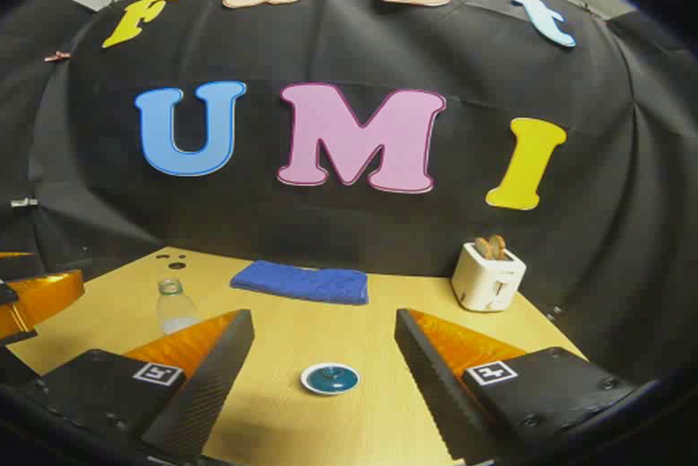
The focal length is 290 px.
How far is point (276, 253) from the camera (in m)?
0.816
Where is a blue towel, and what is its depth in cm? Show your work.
Location: (336, 286)
Endpoints: (236, 275), (367, 289)
Span in pixels = √((367 − 236)² + (289 − 275)²) = 132 px
True span ≈ 35.8 cm
Depth = focal length × true span ÷ span in pixels = 290 × 35.8 ÷ 132 = 78.7 cm
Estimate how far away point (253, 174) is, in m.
0.714
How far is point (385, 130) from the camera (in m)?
0.636
